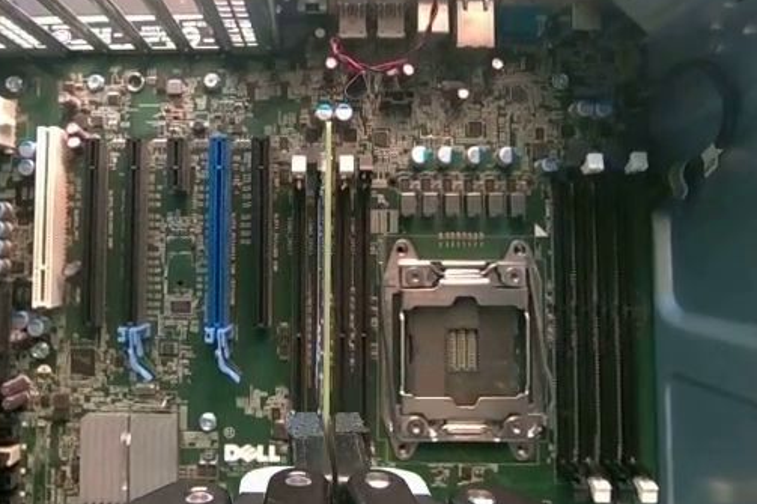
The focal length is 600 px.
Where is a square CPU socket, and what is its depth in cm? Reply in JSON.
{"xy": [464, 351], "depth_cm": 27.9}
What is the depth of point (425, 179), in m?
0.29
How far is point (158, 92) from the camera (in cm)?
29.4
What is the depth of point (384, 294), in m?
0.28
